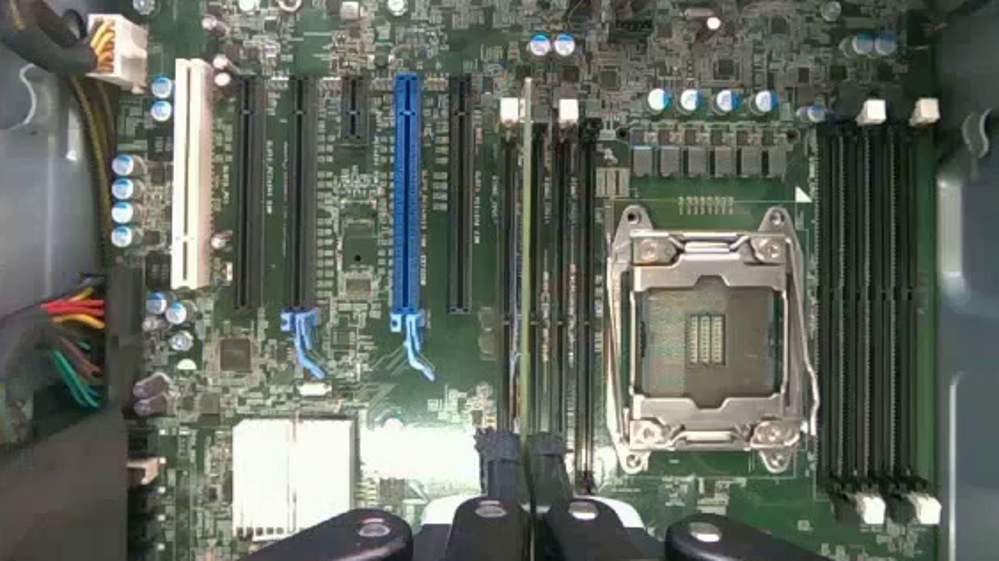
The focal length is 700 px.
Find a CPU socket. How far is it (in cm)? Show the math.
Position in the image: (710, 371)
Edge pixels: (711, 231), (711, 448)
Apparent size = 448 - 231 = 217 px
Actual size ≈ 8.3 cm
Depth = focal length × actual size / apparent size = 700 × 8.3 / 217 = 26.8 cm
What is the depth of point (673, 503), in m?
0.271
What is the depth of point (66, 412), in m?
0.237
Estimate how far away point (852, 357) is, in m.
0.268
